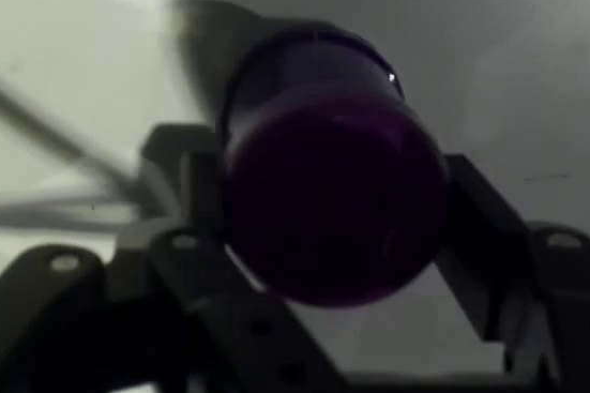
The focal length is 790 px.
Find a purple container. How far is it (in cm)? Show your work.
Location: (335, 168)
Edge pixels: (224, 169), (443, 161)
Apparent size = sqrt((443 - 224)^2 + (169 - 161)^2) = 219 px
Actual size: about 4.0 cm
Distance from the camera = focal length * actual size / apparent size = 790 * 4.0 / 219 = 14.4 cm
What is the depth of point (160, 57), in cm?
20.3
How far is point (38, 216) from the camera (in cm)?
22.0
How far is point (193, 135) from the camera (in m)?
0.209
